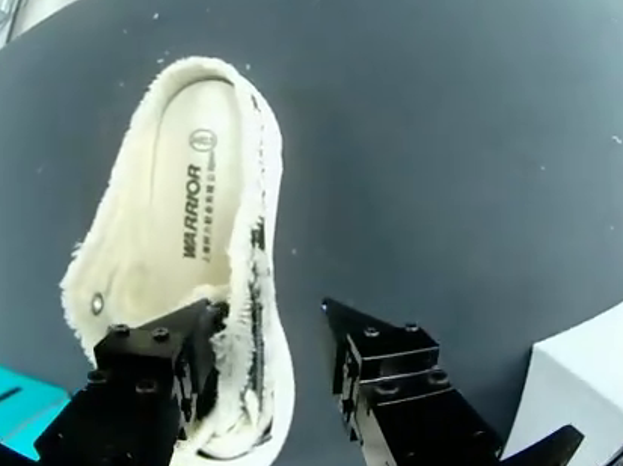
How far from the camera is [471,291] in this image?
0.189 metres

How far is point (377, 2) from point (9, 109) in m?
0.340

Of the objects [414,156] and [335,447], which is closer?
[414,156]

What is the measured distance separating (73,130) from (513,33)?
347 mm

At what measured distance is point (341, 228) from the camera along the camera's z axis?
186mm

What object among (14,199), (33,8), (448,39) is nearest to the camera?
(448,39)

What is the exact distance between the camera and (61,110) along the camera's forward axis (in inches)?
7.19

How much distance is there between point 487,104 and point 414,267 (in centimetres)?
11.7

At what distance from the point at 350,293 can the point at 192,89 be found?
14.6 cm

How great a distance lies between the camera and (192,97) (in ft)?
0.464

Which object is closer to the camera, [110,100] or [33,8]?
[110,100]

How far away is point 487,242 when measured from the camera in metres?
0.185

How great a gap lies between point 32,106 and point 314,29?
0.251 meters

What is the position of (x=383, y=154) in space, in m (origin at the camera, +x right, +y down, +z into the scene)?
(0.044, -0.045, 0.181)

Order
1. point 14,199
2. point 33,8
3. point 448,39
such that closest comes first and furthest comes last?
point 448,39, point 14,199, point 33,8

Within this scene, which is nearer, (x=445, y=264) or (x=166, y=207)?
(x=166, y=207)

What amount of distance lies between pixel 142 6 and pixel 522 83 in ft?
0.957

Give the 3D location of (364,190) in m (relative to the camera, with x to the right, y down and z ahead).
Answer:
(0.031, -0.024, 0.184)

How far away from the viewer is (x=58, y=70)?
179 mm

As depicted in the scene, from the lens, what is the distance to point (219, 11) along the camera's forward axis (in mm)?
173

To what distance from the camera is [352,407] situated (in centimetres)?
8.4

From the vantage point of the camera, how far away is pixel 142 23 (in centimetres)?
17.4

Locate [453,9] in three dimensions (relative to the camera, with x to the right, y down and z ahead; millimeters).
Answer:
(108, -151, 169)
